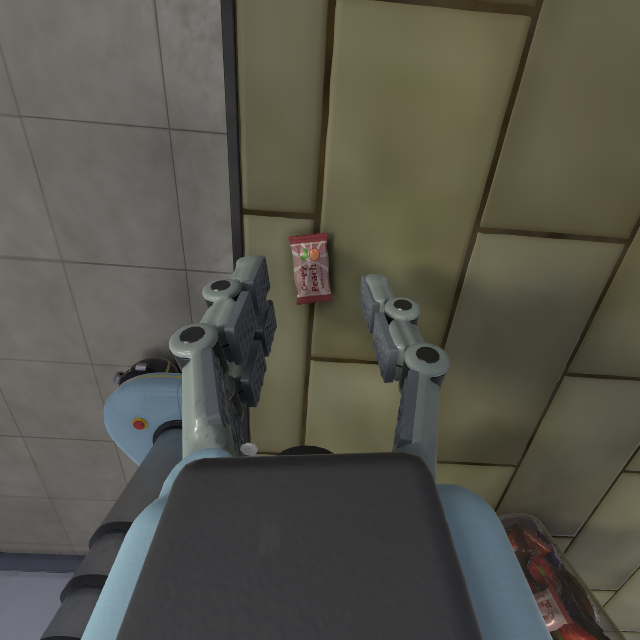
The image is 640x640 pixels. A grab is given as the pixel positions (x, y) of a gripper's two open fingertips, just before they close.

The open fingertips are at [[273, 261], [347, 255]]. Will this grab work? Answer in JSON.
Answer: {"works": true}

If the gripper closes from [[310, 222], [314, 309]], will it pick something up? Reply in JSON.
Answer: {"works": true}

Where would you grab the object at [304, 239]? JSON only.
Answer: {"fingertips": [[277, 271], [346, 265]]}

